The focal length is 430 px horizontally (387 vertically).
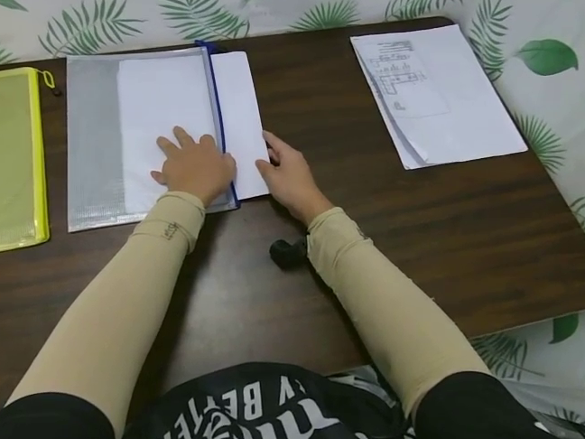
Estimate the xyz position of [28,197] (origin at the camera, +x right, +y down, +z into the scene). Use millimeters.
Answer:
(-358, -32, 564)

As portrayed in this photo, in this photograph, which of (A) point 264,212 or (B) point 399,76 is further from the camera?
(B) point 399,76

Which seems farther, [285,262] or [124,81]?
[124,81]

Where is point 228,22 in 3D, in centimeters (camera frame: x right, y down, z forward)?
(-10.8, -37.2, 69.9)

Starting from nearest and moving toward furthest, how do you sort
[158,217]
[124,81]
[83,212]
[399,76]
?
[158,217] < [83,212] < [124,81] < [399,76]

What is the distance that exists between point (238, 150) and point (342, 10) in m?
0.360

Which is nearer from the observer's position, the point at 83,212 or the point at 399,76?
the point at 83,212

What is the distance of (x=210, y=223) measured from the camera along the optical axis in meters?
0.608

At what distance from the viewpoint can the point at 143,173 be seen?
0.604 meters

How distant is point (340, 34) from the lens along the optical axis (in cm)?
77.4

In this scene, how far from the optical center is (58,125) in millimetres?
622

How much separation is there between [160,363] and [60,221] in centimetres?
24.4

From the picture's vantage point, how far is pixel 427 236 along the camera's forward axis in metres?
0.618

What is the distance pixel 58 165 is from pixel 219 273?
290 mm

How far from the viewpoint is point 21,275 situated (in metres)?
0.539

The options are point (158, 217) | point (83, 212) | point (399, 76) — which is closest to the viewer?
point (158, 217)

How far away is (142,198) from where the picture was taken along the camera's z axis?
59.1 centimetres

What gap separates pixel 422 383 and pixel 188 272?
31.7 centimetres

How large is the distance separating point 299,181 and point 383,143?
210 millimetres

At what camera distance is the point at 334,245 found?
1.682 feet

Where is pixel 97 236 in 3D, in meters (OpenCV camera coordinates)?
(-0.261, 0.026, 0.567)

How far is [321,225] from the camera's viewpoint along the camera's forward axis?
1.728 feet

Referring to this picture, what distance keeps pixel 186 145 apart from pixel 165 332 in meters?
0.276
